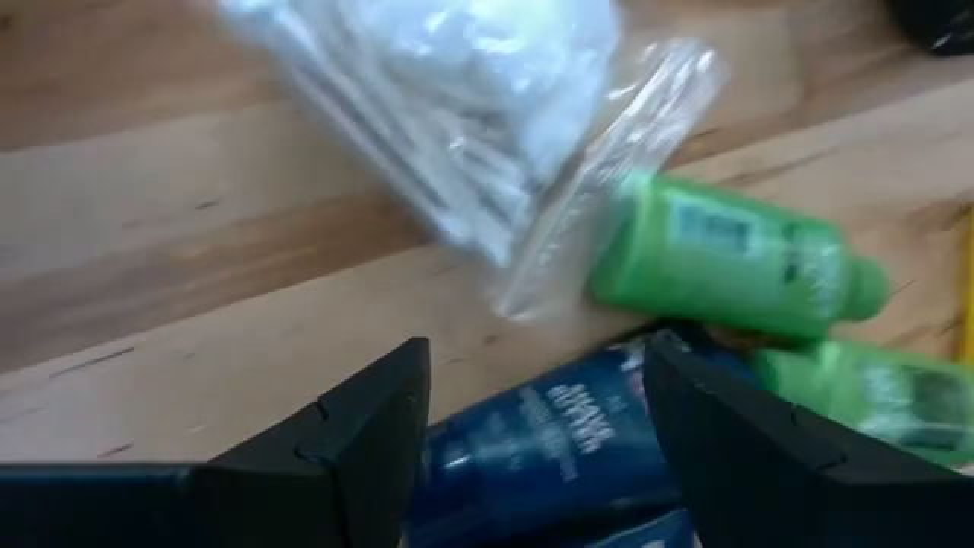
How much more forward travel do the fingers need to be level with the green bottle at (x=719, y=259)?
Around 1.1 inches.
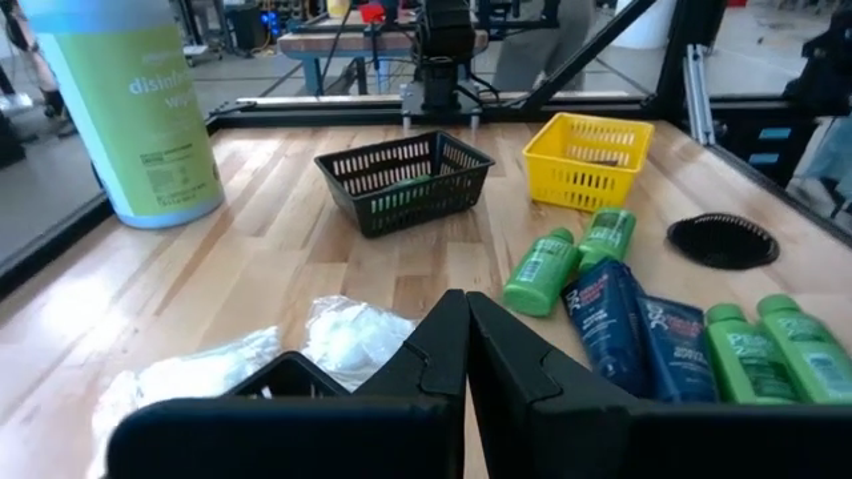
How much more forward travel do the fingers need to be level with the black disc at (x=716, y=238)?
Around 10.7 inches.
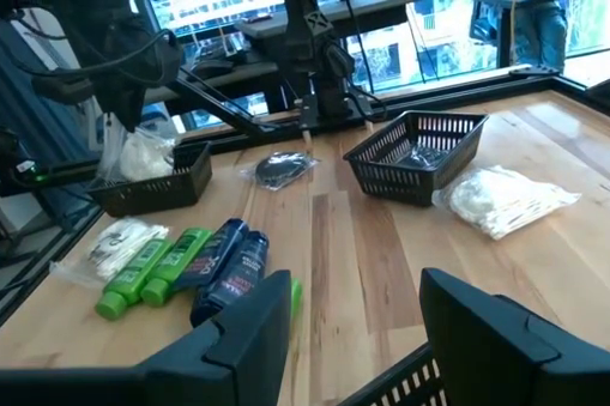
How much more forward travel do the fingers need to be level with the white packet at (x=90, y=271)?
Around 10.9 inches.
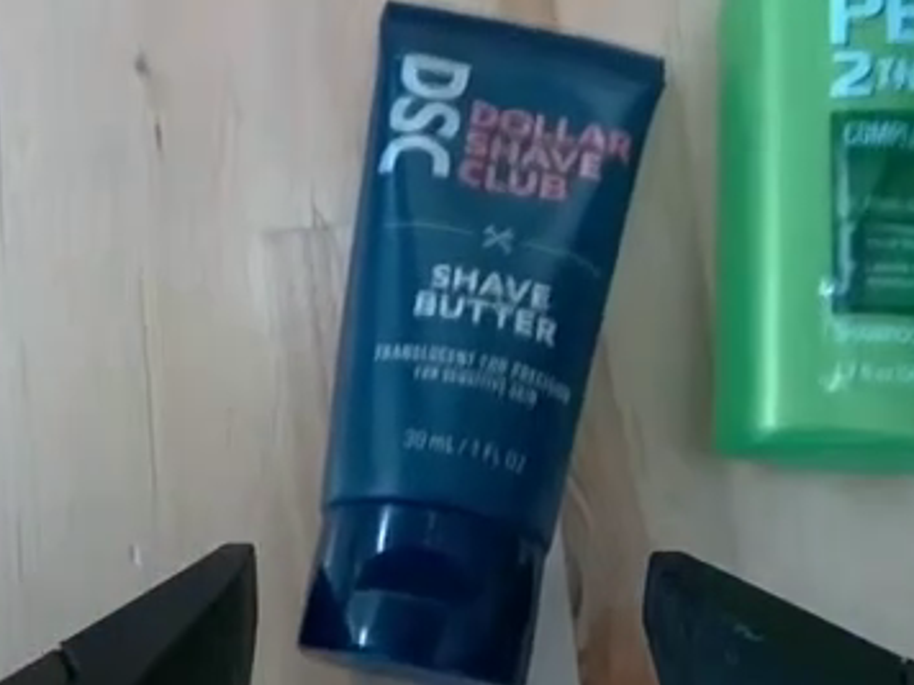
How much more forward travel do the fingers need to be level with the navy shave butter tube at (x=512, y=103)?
Around 1.4 inches.
